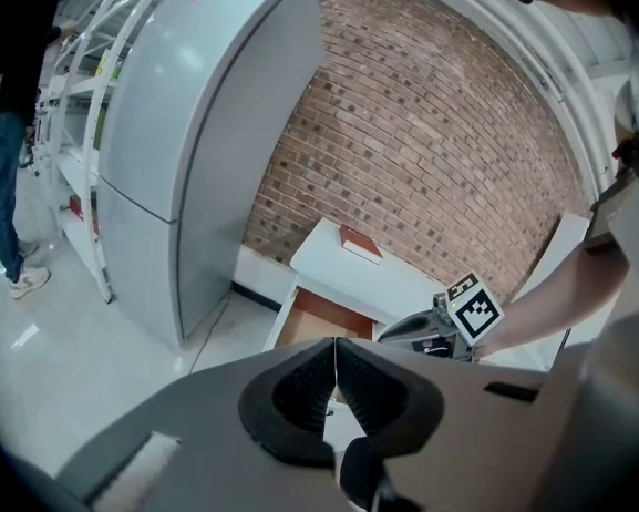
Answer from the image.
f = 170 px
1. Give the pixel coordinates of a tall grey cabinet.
(195,141)
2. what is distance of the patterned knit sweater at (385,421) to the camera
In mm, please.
I don't see the patterned knit sweater anywhere in the frame.
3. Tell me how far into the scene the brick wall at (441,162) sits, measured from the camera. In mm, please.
Approx. 719 mm
